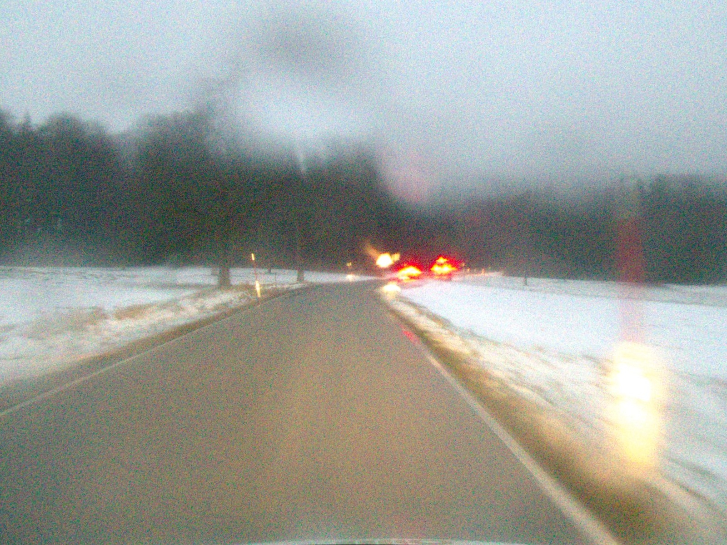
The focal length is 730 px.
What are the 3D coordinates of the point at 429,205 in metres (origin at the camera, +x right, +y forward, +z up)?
(5.05, 56.45, 4.87)

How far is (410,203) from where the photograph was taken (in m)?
56.4

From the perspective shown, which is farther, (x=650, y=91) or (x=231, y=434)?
(x=231, y=434)

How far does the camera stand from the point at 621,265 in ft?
20.6

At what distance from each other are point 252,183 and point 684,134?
3718cm

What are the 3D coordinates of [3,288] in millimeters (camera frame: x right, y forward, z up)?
(-15697, 31835, -677)

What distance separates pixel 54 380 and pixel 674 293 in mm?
8082

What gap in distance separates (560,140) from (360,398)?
390 cm

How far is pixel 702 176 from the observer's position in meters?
6.02

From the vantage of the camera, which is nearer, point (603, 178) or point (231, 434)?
point (603, 178)

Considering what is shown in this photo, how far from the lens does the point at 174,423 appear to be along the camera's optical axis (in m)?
7.20

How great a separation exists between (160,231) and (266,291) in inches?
323

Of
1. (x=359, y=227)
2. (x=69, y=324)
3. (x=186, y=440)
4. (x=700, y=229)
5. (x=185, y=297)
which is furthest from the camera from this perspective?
(x=359, y=227)

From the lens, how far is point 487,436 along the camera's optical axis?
690cm

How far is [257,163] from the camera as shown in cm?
4234

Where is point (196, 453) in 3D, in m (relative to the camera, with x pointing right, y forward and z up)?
(-1.41, 6.16, -1.45)

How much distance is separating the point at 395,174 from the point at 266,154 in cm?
1590

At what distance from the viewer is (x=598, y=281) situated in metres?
6.20

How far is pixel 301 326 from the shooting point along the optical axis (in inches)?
710

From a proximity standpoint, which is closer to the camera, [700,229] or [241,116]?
[700,229]

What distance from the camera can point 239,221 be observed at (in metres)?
44.9

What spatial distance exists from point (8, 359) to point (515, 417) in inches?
340

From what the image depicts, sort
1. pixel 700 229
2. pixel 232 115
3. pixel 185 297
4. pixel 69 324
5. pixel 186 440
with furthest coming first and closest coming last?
pixel 232 115 → pixel 185 297 → pixel 69 324 → pixel 186 440 → pixel 700 229
